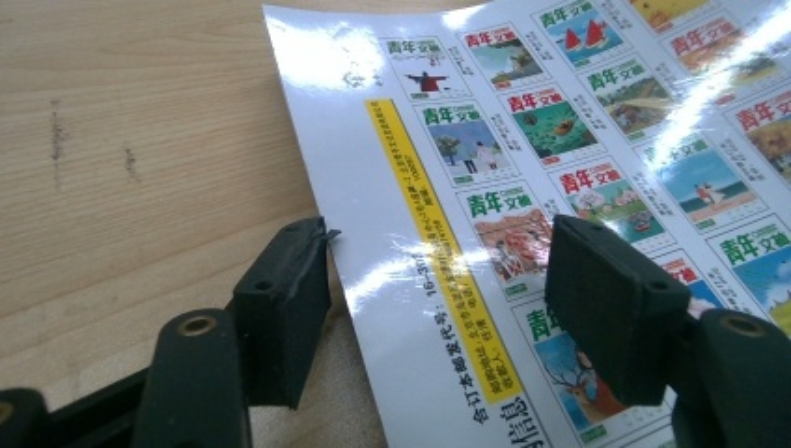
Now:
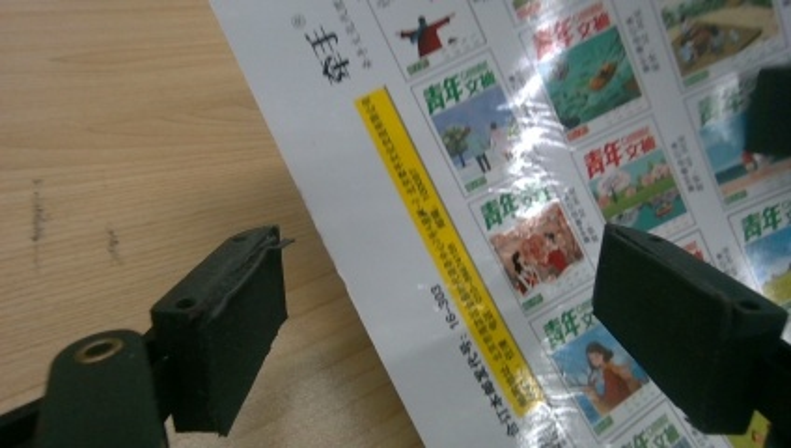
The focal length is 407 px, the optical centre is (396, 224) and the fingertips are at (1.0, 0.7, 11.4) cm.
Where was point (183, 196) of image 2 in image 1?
[199, 115]
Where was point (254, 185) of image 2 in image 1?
[272, 102]
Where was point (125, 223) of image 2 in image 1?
[142, 141]
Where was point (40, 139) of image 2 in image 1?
[55, 60]
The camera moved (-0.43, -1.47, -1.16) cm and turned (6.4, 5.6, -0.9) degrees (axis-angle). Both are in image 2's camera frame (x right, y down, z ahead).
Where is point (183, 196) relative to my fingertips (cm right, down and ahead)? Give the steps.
In image 1: (199, 115)
Lens distortion: small
Without the rotation = (199, 115) rotated by (-6.4, -5.6, 0.9) degrees = (154, 155)
Parallax in y = 155 - 196 = -41 px
Pixels from centre = 155 - 224 = -69 px
Depth = (focal length × move down - pixels from centre × move ahead) / parallax = (407 × (-1.47) - (-69) × (-1.16)) / (-41) = (-598.29 - 80.04) / (-41) = -678.33 / (-41) = 16.5 cm
Right of the camera = (x - centre x) × depth / focal length = (183 - 396) × 16.5 / 407 = -8.6 cm
Down from the camera = (y - centre y) × depth / focal length = (196 - 224) × 16.5 / 407 = -1.1 cm
From the fingertips = (right, down, depth) - fingertips = (-8.6, -1.1, 16.5) - (1.0, 0.7, 11.4) = (-9.6, -1.8, 5.1) cm
Between the fingers? no
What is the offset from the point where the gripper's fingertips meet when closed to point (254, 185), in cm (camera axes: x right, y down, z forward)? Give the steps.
In image 1: (272, 102)
Lens distortion: small
Without the rotation = (272, 102) rotated by (-6.4, -5.6, 0.9) degrees = (233, 145)
Parallax in y = 145 - 185 = -40 px
Pixels from centre = 145 - 224 = -79 px
Depth = (focal length × move down - pixels from centre × move ahead) / parallax = (407 × (-1.47) - (-79) × (-1.16)) / (-40) = (-598.29 - 91.64) / (-40) = -689.93 / (-40) = 17.2 cm
Right of the camera = (x - centre x) × depth / focal length = (254 - 396) × 17.2 / 407 = -6.0 cm
Down from the camera = (y - centre y) × depth / focal length = (185 - 224) × 17.2 / 407 = -1.6 cm
From the fingertips = (right, down, depth) - fingertips = (-6.0, -1.6, 17.2) - (1.0, 0.7, 11.4) = (-7.0, -2.3, 5.8) cm
Between the fingers? no
